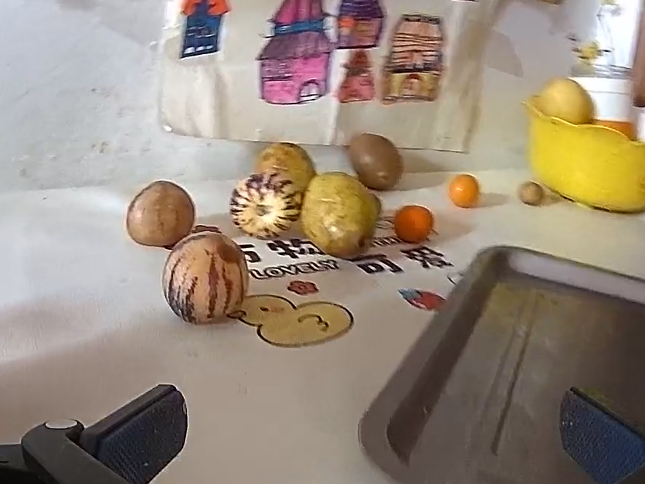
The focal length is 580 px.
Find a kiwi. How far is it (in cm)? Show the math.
Pixel: (376, 160)
Endpoints: (351, 162), (402, 162)
Span in the image = 402 - 351 = 51 px
Physical span ≈ 5.2 cm
Depth = focal length × physical span / span in the image = 580 × 5.2 / 51 = 59.1 cm
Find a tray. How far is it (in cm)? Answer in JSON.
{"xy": [463, 425], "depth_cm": 25.8}
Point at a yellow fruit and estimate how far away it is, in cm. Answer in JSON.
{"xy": [561, 97], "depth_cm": 58.8}
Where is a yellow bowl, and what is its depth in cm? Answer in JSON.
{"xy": [591, 163], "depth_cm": 60.2}
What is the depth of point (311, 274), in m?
0.391
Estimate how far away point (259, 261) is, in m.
0.396
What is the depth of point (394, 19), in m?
0.579
